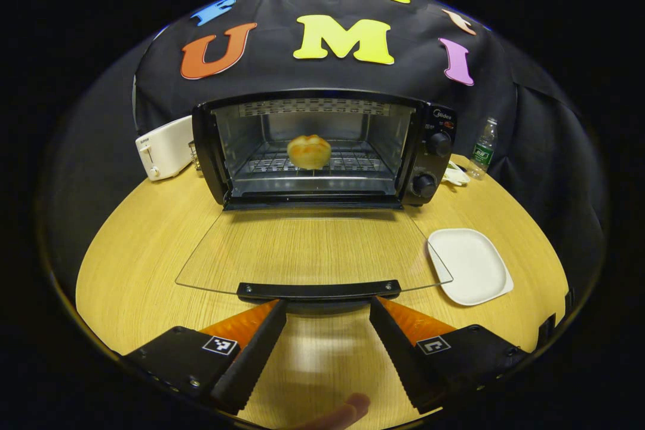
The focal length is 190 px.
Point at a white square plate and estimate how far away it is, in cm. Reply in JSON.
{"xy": [469, 266], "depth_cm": 20.6}
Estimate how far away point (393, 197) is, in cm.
27.5
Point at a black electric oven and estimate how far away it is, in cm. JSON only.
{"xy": [429, 149], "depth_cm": 20.9}
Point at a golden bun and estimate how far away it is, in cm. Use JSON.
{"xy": [309, 151], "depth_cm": 26.5}
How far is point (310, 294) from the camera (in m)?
0.15
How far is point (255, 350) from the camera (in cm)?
7.2
